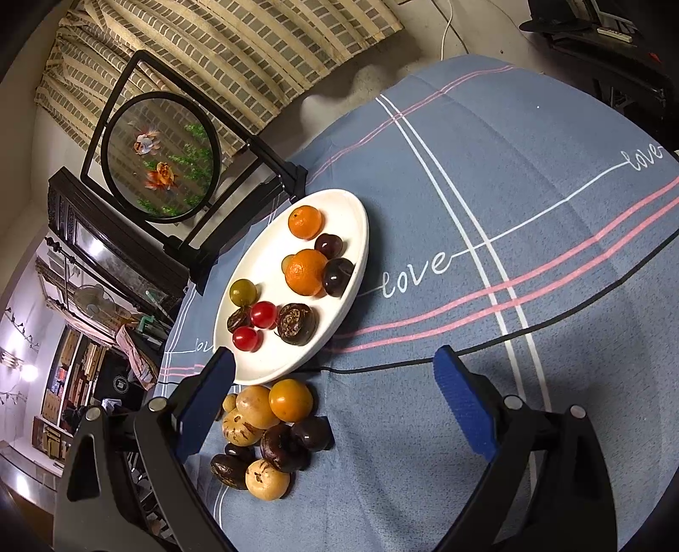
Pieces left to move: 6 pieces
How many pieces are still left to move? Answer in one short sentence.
There are 6 pieces left to move.
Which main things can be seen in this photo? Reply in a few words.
Fruit, a plate, a tablecloth, a round decorative panel, a curtain, gripper fingers
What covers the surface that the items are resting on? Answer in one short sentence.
A blue cloth with pink, white and black lines and the word "love" covers it.
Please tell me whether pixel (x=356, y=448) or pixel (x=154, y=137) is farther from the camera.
pixel (x=154, y=137)
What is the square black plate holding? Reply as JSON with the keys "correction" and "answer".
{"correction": "The plate is white and rounded, not square and black.", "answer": "Several round fruits or vegetables, some orange, red and dark"}
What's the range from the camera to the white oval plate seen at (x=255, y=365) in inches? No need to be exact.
11 in
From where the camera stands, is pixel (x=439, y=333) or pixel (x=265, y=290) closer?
pixel (x=439, y=333)
